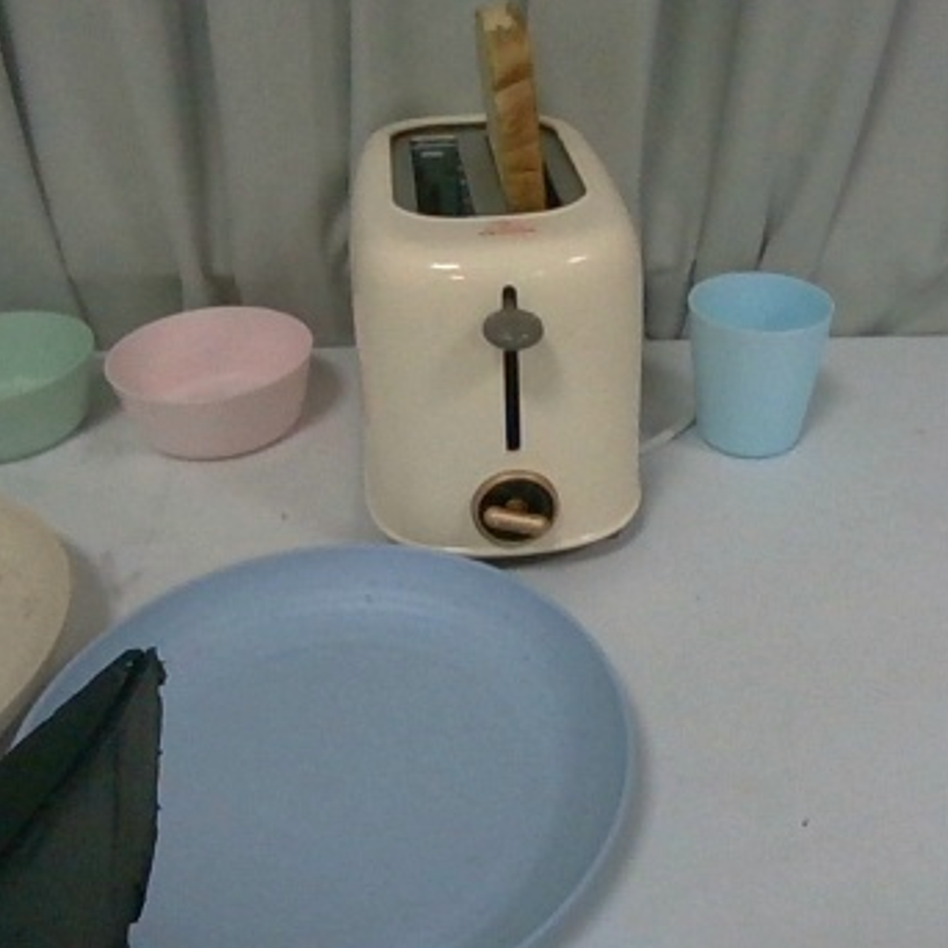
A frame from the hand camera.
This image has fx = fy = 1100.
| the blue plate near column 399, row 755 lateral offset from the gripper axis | 39 mm left |
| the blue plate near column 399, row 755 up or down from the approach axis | down |
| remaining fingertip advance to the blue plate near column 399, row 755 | 224 mm |
